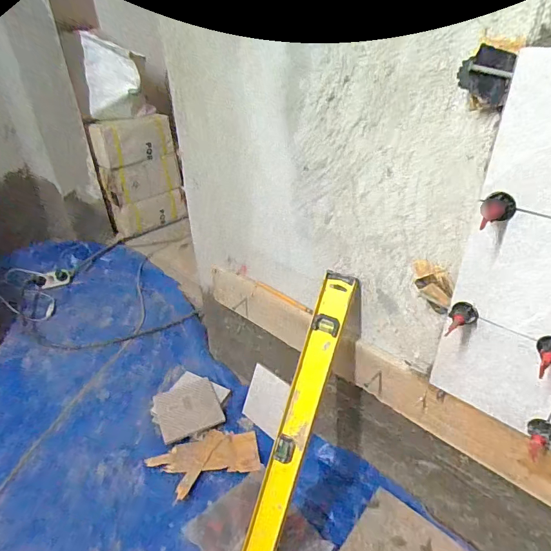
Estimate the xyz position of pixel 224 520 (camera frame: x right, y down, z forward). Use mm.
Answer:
(-100, 486, 788)

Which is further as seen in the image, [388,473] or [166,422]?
[166,422]

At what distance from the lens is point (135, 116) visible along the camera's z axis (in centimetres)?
159.4

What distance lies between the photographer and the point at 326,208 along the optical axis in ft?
2.07

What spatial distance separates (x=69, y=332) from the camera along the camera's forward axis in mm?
1278

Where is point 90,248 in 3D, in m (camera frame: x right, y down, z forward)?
(-0.784, -0.114, 1.685)

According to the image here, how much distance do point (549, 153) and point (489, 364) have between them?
275 millimetres

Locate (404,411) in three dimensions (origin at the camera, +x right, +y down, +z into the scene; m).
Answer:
(0.218, 0.231, 0.671)

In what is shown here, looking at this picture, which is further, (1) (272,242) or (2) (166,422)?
(2) (166,422)

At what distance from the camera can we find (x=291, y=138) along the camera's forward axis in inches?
24.41

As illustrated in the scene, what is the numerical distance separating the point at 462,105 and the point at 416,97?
0.05 meters

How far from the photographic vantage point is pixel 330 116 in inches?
22.05

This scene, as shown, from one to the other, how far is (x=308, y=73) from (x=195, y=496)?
2.739 feet

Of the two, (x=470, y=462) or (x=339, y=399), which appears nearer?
(x=470, y=462)

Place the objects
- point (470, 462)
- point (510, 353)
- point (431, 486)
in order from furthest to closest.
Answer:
point (431, 486) → point (470, 462) → point (510, 353)

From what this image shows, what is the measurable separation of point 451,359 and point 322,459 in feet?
1.51

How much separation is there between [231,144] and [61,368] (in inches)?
36.11

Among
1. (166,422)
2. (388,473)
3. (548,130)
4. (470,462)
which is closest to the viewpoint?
(548,130)

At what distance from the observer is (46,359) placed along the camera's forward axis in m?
1.21

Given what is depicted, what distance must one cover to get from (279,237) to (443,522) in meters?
0.63

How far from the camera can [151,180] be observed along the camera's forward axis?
172.9 centimetres

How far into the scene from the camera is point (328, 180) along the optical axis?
1.983 feet

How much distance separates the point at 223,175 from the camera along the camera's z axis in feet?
2.54
